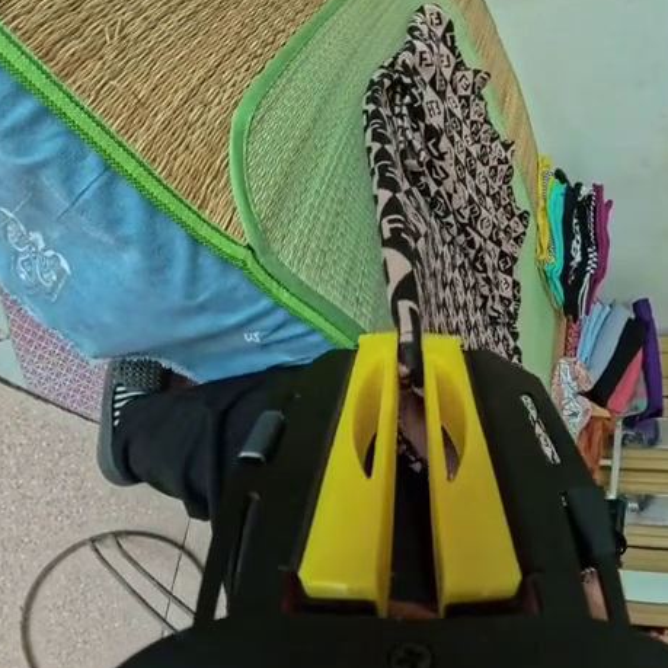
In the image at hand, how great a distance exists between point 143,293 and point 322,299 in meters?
0.148

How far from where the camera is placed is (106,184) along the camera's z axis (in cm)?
22.9

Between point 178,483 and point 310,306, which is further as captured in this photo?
point 178,483

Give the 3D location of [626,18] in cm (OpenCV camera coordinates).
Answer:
(71.4, -85.7, 69.0)

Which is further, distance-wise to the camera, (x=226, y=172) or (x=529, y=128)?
(x=529, y=128)

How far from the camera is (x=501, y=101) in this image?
879 millimetres

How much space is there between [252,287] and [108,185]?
0.129 meters

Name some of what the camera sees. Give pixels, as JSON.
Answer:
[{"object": "patterned garment", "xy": [443, 179]}]

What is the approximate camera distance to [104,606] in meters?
0.664

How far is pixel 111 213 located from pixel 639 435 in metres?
2.232

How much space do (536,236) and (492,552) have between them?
1.237 metres

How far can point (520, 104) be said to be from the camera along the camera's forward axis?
102.4cm

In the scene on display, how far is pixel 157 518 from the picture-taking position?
795 millimetres

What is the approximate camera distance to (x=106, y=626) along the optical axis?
65.5 cm

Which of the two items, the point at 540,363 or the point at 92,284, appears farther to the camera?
the point at 540,363

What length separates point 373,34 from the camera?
0.442 metres

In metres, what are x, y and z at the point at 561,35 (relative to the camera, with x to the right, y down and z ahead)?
(0.579, -0.841, 0.828)

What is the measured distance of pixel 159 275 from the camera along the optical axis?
288 millimetres
